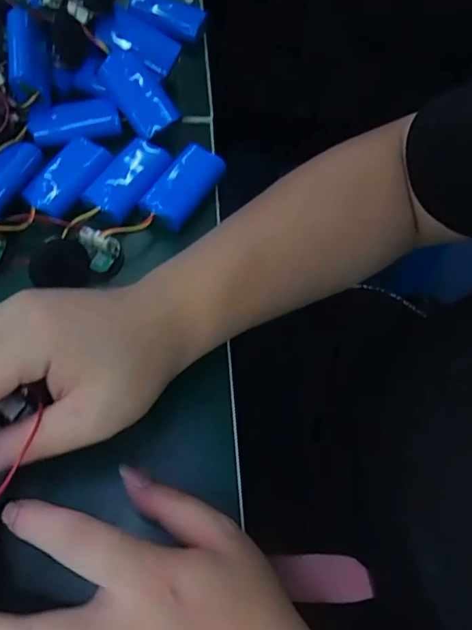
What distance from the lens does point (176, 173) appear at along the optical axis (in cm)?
36.6

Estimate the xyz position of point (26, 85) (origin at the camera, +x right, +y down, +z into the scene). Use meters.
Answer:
(-0.149, -0.163, 0.353)

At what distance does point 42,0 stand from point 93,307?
0.300 meters

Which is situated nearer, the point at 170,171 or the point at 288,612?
the point at 288,612

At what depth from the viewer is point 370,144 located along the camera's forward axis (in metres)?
0.353

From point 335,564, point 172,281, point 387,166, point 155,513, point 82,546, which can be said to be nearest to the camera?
point 82,546

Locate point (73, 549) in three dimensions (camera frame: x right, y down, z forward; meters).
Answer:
(-0.070, 0.099, 0.220)

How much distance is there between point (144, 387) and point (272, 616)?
11.5cm

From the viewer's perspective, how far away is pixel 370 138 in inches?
14.00

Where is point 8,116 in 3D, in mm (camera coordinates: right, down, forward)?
(-166, -144, 362)

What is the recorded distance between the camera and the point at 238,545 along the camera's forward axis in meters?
0.253

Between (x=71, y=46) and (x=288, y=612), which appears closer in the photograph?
(x=288, y=612)

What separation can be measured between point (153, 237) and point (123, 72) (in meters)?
0.131

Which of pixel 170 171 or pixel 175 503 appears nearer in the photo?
pixel 175 503

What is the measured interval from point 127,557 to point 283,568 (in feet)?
0.674

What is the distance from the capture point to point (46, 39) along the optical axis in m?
0.387

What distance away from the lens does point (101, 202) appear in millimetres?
351

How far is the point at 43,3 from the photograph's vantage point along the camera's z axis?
393 millimetres

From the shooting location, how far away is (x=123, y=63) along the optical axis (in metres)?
0.388

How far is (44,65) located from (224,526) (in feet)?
1.163

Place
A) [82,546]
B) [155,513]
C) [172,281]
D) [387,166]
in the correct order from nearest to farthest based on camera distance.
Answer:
1. [82,546]
2. [155,513]
3. [172,281]
4. [387,166]

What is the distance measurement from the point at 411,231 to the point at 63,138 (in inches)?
10.09

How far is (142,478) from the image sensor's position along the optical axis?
268 mm
